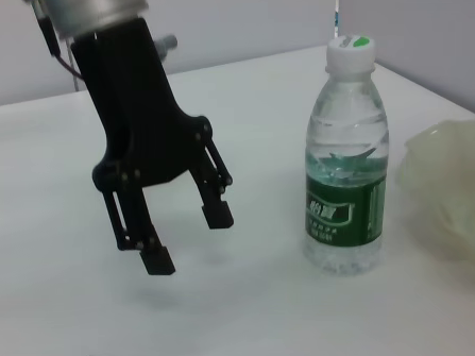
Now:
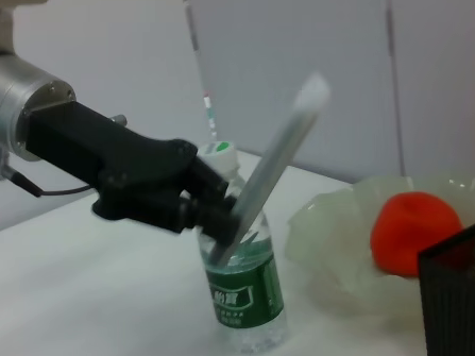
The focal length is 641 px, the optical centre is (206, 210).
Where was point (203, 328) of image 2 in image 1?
[288, 236]
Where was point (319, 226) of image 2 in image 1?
[440, 156]
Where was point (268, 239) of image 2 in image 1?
[384, 158]
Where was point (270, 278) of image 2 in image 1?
[376, 200]
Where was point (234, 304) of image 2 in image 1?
[329, 218]
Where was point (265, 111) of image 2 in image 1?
[405, 16]
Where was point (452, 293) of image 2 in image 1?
out of view
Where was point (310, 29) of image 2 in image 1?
out of view
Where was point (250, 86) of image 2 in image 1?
out of view
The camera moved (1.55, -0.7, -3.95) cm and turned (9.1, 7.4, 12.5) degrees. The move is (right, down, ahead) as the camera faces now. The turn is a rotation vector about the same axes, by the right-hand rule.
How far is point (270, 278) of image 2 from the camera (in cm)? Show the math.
Same point in image 1: (376, 200)
Lens distortion: small
Without the rotation = (376, 200) rotated by (-9.1, -7.4, -12.5) degrees = (296, 274)
Disparity in x = 296 - 270 = 26 px
Pixels from centre = 296 - 206 = 90 px
Depth = (focal length · move right - pixels from centre · move ahead) / disparity = (641 · 1.55 - 90 · (-3.95)) / 26 = (993.55 - (-355.5)) / 26 = 1349.05 / 26 = 51.9 cm
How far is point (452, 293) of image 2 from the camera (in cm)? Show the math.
Same point in image 1: out of view, so can't triangulate
Estimated depth ≈ 40.9 cm
